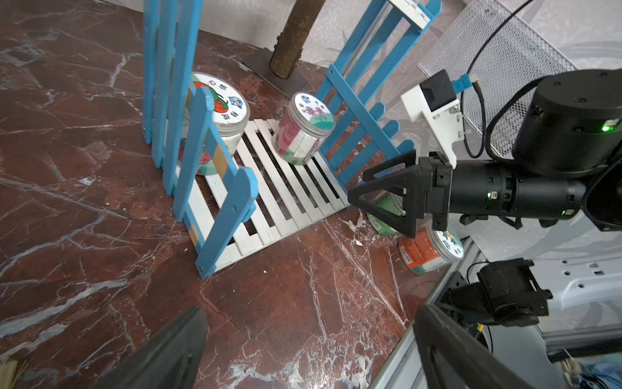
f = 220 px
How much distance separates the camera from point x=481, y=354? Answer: 6.5 cm
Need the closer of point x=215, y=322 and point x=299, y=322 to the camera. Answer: Point x=215, y=322
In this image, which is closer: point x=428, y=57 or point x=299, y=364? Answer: Point x=299, y=364
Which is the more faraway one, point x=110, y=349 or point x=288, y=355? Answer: Point x=288, y=355
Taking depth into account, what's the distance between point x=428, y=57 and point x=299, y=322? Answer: 73.8 cm
